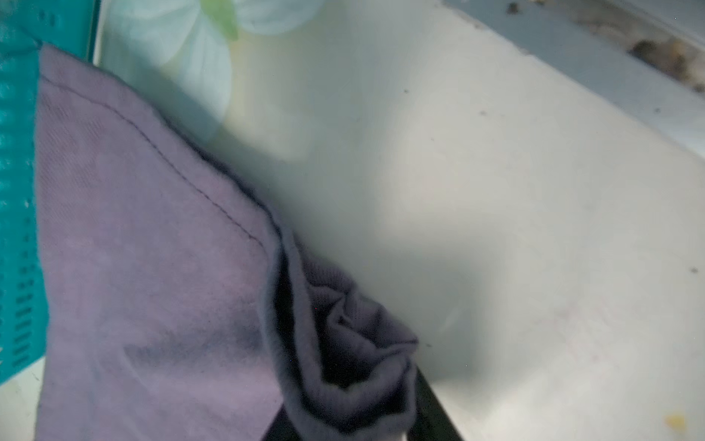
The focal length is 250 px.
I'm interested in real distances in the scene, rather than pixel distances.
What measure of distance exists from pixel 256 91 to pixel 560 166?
0.11m

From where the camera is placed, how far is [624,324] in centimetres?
7.2

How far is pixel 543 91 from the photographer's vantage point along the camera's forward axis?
73 millimetres

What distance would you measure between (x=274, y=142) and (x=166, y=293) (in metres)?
0.08

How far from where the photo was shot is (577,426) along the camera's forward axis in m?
0.08

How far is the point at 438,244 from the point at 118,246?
14.7cm

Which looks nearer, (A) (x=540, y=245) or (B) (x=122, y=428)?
(A) (x=540, y=245)

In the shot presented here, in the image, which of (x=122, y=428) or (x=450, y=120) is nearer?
(x=450, y=120)

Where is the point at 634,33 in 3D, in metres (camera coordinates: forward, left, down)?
(0.082, -0.090, -0.056)

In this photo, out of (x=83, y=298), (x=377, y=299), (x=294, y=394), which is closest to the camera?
(x=294, y=394)

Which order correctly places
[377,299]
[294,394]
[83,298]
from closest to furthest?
[294,394] < [377,299] < [83,298]

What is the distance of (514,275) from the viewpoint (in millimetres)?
80

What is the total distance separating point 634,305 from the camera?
0.231ft

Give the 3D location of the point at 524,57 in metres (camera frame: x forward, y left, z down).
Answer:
(0.074, -0.050, -0.044)

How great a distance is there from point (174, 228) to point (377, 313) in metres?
0.09

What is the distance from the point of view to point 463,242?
0.277 ft

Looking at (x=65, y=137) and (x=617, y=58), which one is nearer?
(x=617, y=58)

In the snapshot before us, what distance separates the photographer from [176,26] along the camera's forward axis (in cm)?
11.5

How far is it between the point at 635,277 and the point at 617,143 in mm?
36

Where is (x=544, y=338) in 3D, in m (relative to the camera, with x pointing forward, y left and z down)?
(0.079, -0.062, 0.036)

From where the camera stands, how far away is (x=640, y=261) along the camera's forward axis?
6.9 cm

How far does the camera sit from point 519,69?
75mm

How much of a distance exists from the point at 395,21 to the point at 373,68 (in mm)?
15
